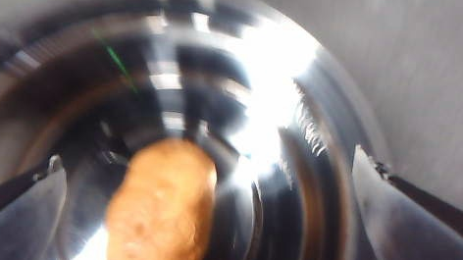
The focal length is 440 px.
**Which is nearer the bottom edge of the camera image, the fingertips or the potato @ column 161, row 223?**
The potato @ column 161, row 223 is closer to the bottom edge than the fingertips.

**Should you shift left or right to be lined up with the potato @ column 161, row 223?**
Pretty sure it's left.

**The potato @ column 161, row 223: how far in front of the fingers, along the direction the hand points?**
7.6 cm from the fingertips.

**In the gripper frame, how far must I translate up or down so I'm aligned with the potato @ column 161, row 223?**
Nudge it 8.1 cm down.

